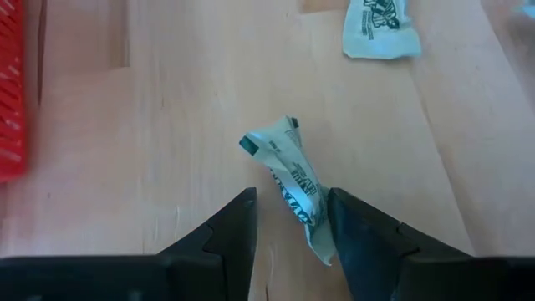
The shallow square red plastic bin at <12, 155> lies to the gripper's left.
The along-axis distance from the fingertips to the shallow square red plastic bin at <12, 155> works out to 0.6 cm.
